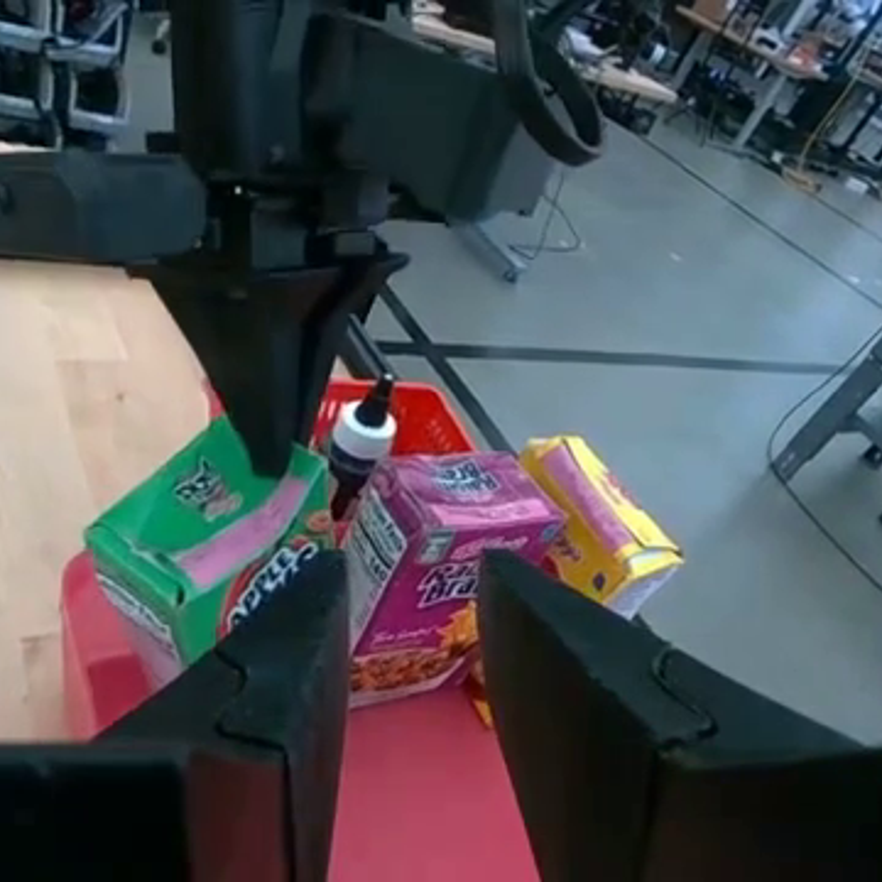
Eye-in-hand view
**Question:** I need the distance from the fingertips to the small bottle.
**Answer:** 26.3 cm.

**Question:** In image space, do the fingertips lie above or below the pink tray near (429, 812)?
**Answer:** Above.

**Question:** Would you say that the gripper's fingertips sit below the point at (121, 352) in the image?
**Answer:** Yes.

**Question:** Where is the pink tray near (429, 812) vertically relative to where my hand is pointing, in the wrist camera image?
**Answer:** Down by 21.3 cm.

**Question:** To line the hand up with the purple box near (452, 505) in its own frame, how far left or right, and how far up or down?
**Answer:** Right by 3.5 cm; down by 7.5 cm.

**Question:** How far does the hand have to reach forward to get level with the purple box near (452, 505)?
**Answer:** 18.4 cm.

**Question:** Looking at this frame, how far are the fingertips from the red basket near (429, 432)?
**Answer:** 38.3 cm.

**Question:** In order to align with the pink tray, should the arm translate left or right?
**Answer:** Right.

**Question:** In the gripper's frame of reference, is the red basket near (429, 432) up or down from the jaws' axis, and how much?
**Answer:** Down by 10.9 cm.

